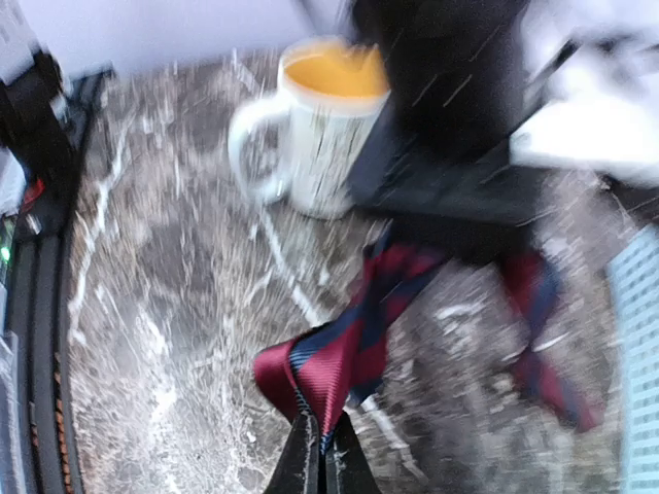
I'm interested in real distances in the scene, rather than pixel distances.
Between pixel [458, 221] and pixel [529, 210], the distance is 2.1 cm.
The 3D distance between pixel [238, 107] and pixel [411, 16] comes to 34.2 cm.
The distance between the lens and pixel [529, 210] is 8.6 cm.
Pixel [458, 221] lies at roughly 9.4 cm from the camera.
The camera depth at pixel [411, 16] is 7.5 cm.
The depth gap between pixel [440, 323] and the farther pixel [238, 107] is 11.6 cm.
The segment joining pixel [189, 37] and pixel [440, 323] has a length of 49.5 cm.
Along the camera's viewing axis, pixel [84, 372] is 22.0 cm out.
